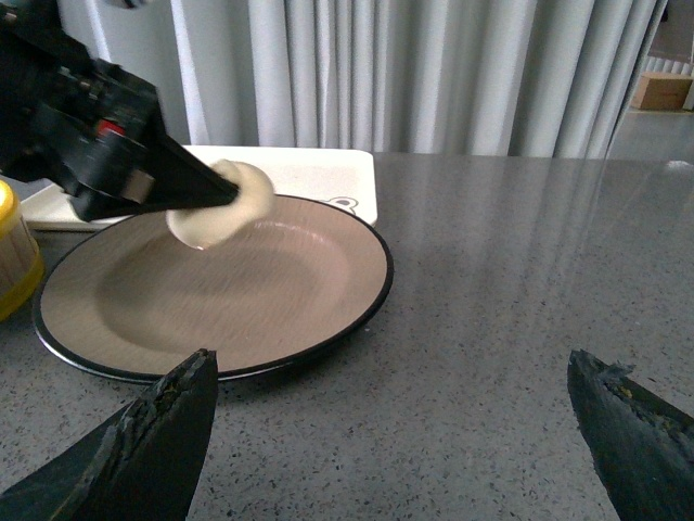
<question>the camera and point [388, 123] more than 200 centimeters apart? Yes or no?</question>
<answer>No.</answer>
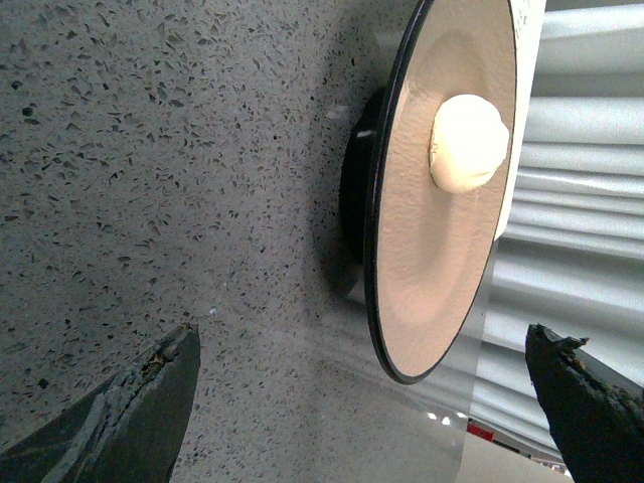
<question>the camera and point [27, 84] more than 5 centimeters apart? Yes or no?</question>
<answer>Yes.</answer>
